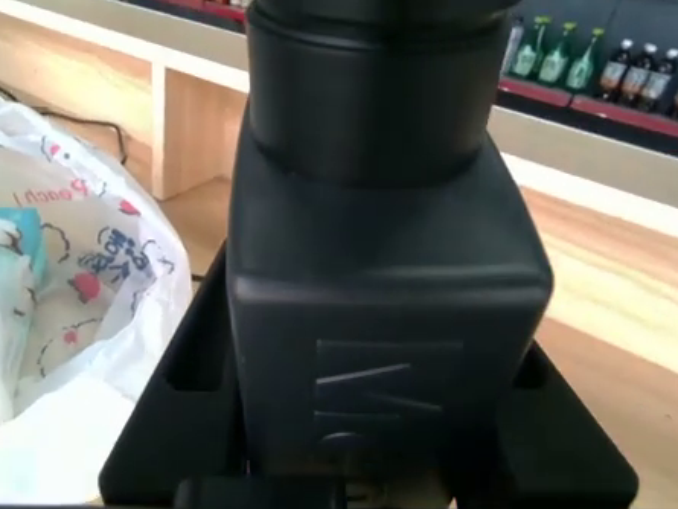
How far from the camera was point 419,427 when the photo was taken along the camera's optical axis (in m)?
0.075

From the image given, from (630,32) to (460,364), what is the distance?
7.436 ft

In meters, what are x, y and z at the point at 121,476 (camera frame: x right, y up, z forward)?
(-0.029, -0.030, 0.065)

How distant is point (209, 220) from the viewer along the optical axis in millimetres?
570

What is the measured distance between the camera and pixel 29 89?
0.773m

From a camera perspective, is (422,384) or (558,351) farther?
(558,351)

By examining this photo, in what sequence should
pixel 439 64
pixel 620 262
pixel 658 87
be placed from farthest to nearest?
pixel 658 87 > pixel 620 262 > pixel 439 64

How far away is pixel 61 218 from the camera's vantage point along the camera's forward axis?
447 mm

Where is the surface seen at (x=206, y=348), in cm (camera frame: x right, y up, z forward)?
(-2.4, -1.7, 8.7)

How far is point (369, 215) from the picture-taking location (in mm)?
64

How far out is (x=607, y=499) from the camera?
6.8 centimetres

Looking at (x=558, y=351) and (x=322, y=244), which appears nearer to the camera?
(x=322, y=244)

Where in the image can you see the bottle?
[555,61]

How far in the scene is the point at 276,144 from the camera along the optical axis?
0.223ft

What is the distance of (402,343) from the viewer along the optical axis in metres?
0.063

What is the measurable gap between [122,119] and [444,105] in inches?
28.91

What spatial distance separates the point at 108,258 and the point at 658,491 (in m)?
0.493
